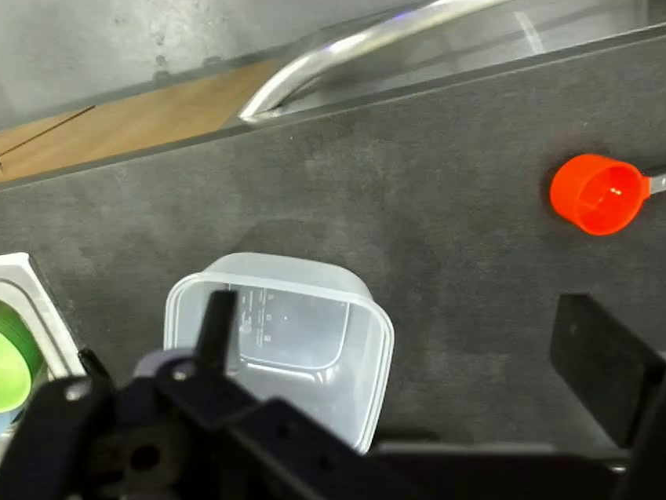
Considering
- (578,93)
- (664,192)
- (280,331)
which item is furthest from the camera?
(280,331)

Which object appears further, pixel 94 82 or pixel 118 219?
pixel 94 82

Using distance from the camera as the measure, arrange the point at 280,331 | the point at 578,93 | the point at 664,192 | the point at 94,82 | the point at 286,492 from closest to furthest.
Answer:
the point at 286,492 → the point at 578,93 → the point at 664,192 → the point at 280,331 → the point at 94,82

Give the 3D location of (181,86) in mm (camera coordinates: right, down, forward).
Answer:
(-311, -335, 1160)

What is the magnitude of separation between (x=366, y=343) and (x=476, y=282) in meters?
0.112

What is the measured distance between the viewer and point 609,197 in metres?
0.422

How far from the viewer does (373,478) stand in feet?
0.255

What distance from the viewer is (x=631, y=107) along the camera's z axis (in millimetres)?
429

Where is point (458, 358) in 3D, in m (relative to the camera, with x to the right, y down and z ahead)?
(0.113, 0.099, 0.534)

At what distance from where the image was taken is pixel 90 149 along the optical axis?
29.10 inches

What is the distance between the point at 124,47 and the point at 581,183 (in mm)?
1125

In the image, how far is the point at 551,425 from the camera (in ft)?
1.836

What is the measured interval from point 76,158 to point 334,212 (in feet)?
1.325

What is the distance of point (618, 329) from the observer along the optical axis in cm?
13.9

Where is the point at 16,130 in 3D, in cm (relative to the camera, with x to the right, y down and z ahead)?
(-63.5, -24.0, 111.5)

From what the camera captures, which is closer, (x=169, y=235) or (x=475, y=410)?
(x=169, y=235)

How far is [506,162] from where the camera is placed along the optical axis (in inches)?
17.76

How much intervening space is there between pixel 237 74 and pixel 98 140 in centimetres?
41.3

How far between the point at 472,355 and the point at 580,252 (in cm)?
13.0

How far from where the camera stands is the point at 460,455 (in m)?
0.095

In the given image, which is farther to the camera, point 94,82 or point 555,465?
point 94,82

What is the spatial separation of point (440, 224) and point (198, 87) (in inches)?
29.48

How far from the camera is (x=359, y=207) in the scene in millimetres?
474
